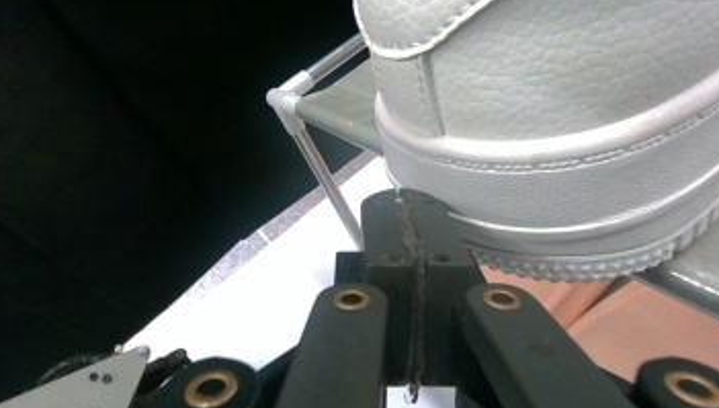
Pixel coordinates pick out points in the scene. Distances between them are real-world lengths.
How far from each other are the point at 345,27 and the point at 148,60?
1.690 ft

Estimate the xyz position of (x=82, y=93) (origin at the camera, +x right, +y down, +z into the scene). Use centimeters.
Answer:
(-60.5, -24.2, 96.6)

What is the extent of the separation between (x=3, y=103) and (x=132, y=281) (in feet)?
1.672

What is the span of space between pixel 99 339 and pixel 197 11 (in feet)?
2.887

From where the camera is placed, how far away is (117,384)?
0.249 m

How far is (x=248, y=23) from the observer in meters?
1.083

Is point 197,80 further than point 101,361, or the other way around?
point 197,80

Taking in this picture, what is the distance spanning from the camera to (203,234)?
4.047 ft

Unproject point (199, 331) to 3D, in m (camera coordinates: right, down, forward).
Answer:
(-0.155, 0.124, 0.434)

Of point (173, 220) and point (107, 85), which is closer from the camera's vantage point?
point (107, 85)

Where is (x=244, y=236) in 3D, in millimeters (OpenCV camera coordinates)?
(-334, 95, 1299)

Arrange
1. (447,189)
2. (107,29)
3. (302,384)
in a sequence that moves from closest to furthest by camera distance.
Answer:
(302,384), (447,189), (107,29)

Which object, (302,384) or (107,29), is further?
(107,29)

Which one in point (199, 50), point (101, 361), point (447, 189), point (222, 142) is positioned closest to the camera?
point (447, 189)

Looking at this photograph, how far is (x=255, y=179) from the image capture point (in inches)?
49.33

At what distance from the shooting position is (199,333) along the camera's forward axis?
1.418ft

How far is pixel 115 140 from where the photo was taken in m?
1.035

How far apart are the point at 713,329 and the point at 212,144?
1109 mm

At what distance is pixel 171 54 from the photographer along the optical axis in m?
1.021

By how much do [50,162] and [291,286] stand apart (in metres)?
0.849

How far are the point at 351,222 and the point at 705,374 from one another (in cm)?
27.1

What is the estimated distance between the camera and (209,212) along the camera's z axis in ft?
4.000

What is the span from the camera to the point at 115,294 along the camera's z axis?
1162mm
